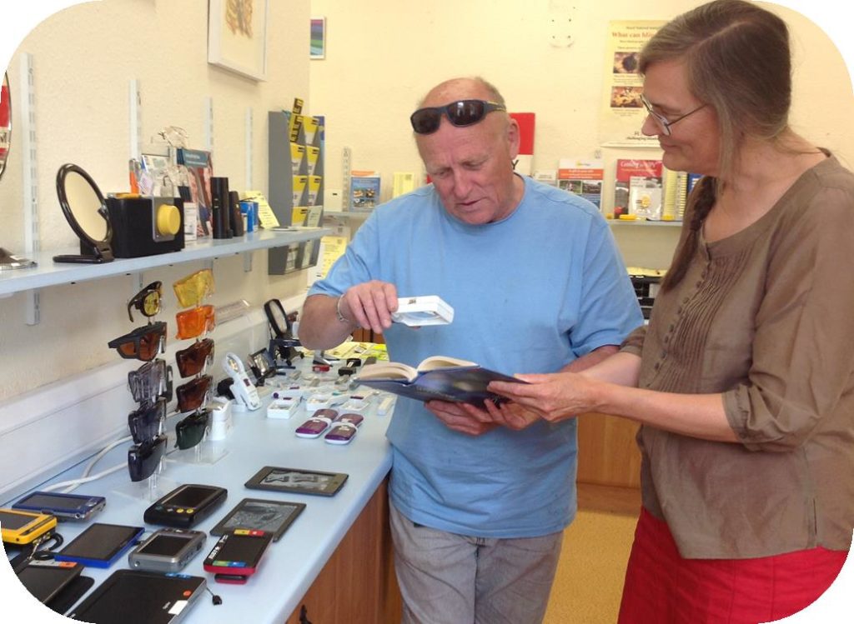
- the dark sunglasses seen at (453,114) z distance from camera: 5 ft
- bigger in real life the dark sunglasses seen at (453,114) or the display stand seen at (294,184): the display stand
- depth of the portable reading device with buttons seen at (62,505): 4 ft
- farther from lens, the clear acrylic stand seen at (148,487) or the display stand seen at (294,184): the display stand
